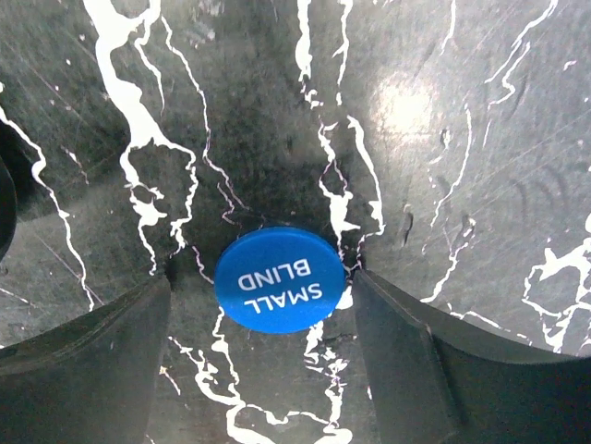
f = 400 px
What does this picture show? A blue disc marked "SMALL BLIND" lies upside down to the camera on a dark, white-veined surface, between two dark gripper fingers.
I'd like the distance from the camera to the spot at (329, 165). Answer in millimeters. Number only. 129
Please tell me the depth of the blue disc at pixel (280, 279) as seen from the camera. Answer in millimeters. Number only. 144
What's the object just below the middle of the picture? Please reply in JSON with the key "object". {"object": "blue small blind button"}
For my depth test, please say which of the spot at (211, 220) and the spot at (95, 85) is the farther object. spot at (211, 220)
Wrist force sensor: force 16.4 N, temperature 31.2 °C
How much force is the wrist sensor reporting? The wrist sensor is reporting a force of 16.4 N.
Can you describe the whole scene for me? The camera looks down on a glossy, dark marble-patterned surface with jagged white veins and a bright reflection of light at the upper right. A blue disc with white lettering reading "SMALL BLIND" sits between two blurry dark gripper fingers at the bottom. Part of a dark, rounded object shows at the left edge.
